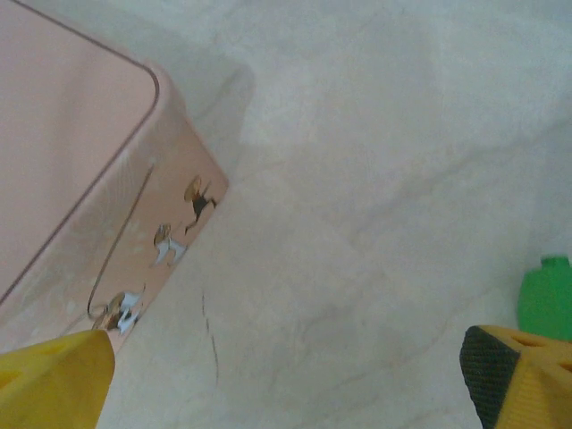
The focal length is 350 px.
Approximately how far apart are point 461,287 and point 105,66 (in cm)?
18.0

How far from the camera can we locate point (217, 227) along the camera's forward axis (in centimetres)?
19.3

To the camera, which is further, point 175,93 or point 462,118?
point 462,118

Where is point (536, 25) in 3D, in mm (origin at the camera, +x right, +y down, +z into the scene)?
(153, -114, 210)

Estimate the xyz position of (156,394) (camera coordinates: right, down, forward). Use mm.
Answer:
(-61, 88, 170)

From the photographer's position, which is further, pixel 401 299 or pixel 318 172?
pixel 318 172

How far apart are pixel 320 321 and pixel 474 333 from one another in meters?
0.092

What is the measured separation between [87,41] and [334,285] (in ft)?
0.486

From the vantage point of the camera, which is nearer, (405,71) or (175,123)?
(175,123)

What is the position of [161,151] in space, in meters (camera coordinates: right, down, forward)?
(-0.044, -0.023, 0.127)

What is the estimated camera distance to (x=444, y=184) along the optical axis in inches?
7.33

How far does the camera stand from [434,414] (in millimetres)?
155

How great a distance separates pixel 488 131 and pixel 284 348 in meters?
0.160

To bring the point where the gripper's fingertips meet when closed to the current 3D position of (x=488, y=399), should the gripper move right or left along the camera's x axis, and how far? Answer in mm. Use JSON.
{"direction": "right", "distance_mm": 48}

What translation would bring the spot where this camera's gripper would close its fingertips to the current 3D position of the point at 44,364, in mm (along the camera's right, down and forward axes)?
(-51, -4, -20)

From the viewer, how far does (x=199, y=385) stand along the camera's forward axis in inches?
6.68

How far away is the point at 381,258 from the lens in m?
0.178

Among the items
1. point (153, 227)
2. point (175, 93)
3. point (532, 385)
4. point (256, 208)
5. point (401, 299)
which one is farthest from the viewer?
point (256, 208)

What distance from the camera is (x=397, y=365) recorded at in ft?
0.534

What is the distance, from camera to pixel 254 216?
0.631ft

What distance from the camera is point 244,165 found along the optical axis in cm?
20.2

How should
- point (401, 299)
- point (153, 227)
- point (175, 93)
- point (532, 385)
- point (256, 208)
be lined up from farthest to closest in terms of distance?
point (256, 208), point (401, 299), point (153, 227), point (175, 93), point (532, 385)

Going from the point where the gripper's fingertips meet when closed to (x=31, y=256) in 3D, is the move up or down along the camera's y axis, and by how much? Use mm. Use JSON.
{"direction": "up", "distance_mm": 23}

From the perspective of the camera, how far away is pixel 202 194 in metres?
0.173

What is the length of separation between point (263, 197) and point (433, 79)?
0.123 metres

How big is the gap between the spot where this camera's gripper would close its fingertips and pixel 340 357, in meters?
0.085

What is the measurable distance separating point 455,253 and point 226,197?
123 mm
